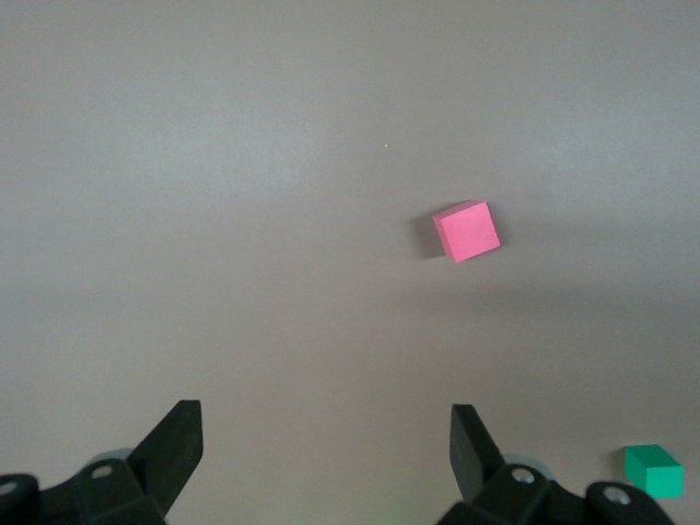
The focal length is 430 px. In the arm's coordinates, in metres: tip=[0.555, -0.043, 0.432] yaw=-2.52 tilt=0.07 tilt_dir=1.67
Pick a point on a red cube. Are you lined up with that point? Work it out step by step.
Red cube: pixel (467, 230)
Going straight down, the gripper lands at: (357, 264)
Offset right in the picture ≈ 0.139 m
Offset up in the picture ≈ 0.051 m
Picture right, in the arm's axes = (cos(yaw), sin(yaw)) = (cos(-2.52), sin(-2.52)) = (-0.813, -0.582)
Picture up, in the arm's axes = (-sin(yaw), cos(yaw)) = (0.582, -0.813)
Move = offset right · picture right + offset up · picture up = 0.139 · (-0.813, -0.582) + 0.051 · (0.582, -0.813) = (-0.083, -0.122) m
Target = tip + move = (0.555, -0.043) + (-0.083, -0.122) = (0.472, -0.165) m
Distance to move = √((-0.083)² + (-0.122)²) = 0.148 m
Lined up (within 0.02 m)? 0.148 ≥ 0.02, so no
